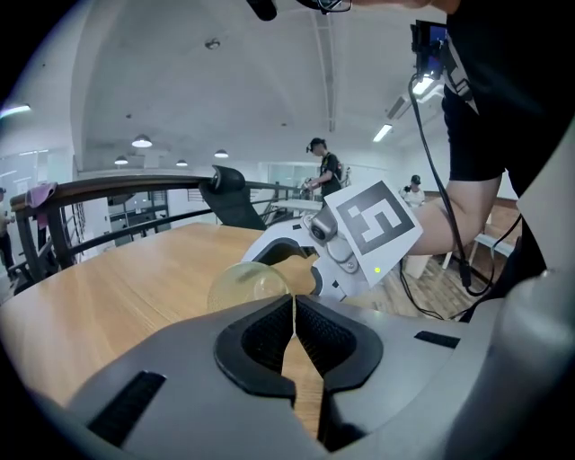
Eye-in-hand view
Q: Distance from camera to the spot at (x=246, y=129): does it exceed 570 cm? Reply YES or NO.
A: NO.
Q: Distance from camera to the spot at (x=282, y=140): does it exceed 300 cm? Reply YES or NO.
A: YES.
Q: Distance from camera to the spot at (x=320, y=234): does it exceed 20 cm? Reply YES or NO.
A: NO.
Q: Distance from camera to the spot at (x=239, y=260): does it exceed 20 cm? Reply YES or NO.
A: YES.
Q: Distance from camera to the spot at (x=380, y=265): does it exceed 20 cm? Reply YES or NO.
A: NO.
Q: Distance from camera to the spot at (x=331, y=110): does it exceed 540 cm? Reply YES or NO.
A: NO.
